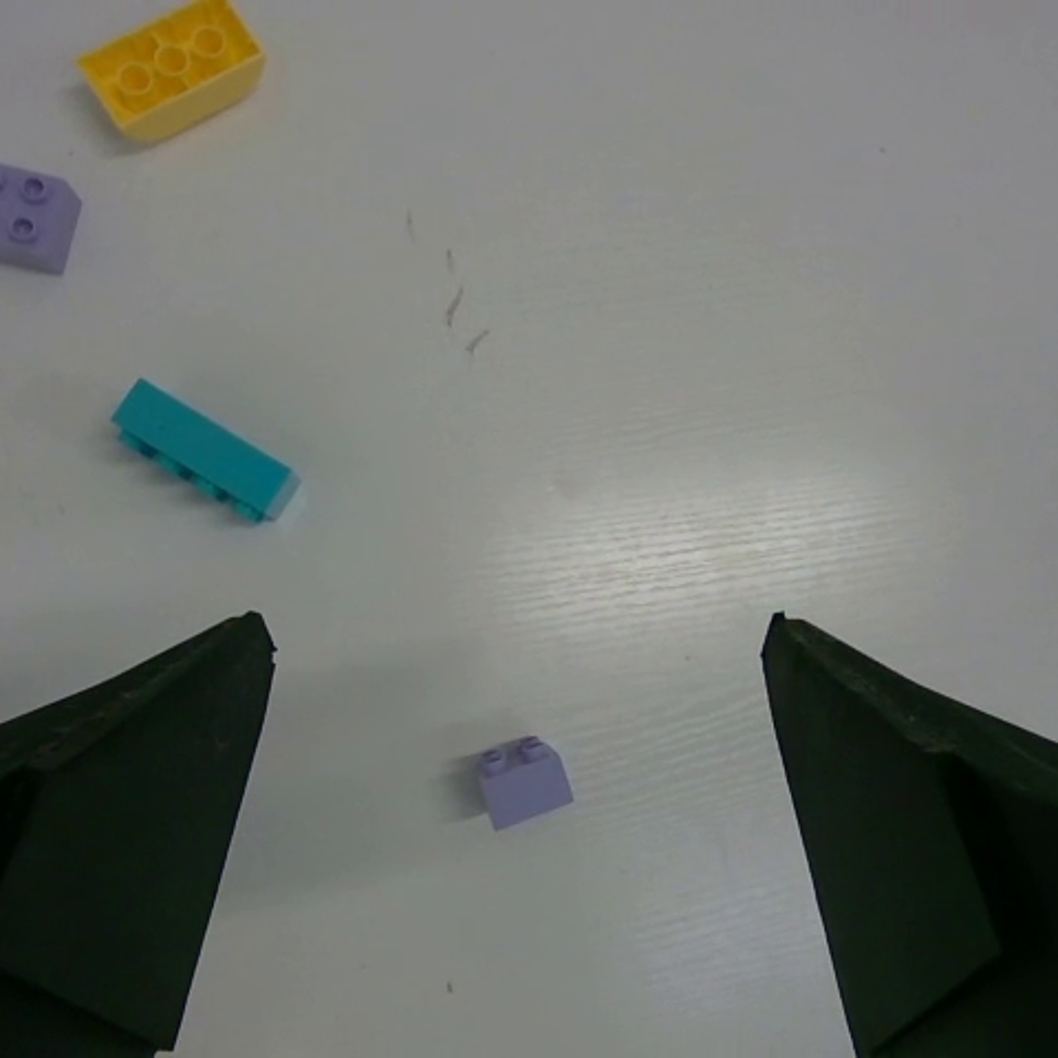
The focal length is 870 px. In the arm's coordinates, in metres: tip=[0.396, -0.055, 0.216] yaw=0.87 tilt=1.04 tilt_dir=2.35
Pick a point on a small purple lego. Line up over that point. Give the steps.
Small purple lego: at (523, 776)
Where the gripper would land: (450, 658)
Error right in the image ≈ 0.026 m
Error up in the image ≈ -0.045 m
Image right, in the arm's axes = (cos(yaw), sin(yaw)) = (cos(0.87), sin(0.87)) = (0.645, 0.764)
Image up, in the arm's axes = (-sin(yaw), cos(yaw)) = (-0.764, 0.645)
Move = error right · image right + error up · image up = 0.026 · (0.645, 0.764) + (-0.045) · (-0.764, 0.645) = (0.051, -0.009) m
New position = tip + move = (0.396, -0.055) + (0.051, -0.009) = (0.447, -0.064) m
Length of the move = √(0.051² + (-0.009)²) = 0.052 m
Lined up to begin with (within 0.02 m)? 0.052 ≥ 0.02, so no
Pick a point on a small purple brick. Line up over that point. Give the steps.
Small purple brick: at (18, 219)
Where the gripper would land: (450, 658)
Error right in the image ≈ -0.163 m
Error up in the image ≈ 0.159 m
Image right, in the arm's axes = (cos(yaw), sin(yaw)) = (cos(0.87), sin(0.87)) = (0.645, 0.764)
Image up, in the arm's axes = (-sin(yaw), cos(yaw)) = (-0.764, 0.645)
Move = error right · image right + error up · image up = -0.163 · (0.645, 0.764) + 0.159 · (-0.764, 0.645) = (-0.227, -0.022) m
New position = tip + move = (0.396, -0.055) + (-0.227, -0.022) = (0.169, -0.077) m
Length of the move = √((-0.227)² + (-0.022)²) = 0.228 m
Lined up to begin with (within 0.02 m)? 0.228 ≥ 0.02, so no
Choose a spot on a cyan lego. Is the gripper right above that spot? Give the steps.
Cyan lego: at (170, 430)
Where the gripper would land: (450, 658)
Error right in the image ≈ -0.105 m
Error up in the image ≈ 0.081 m
Image right, in the arm's axes = (cos(yaw), sin(yaw)) = (cos(0.87), sin(0.87)) = (0.645, 0.764)
Image up, in the arm's axes = (-sin(yaw), cos(yaw)) = (-0.764, 0.645)
Move = error right · image right + error up · image up = -0.105 · (0.645, 0.764) + 0.081 · (-0.764, 0.645) = (-0.130, -0.028) m
New position = tip + move = (0.396, -0.055) + (-0.130, -0.028) = (0.266, -0.083) m
Length of the move = √((-0.130)² + (-0.028)²) = 0.133 m
Lined up (within 0.02 m)? 0.133 ≥ 0.02, so no
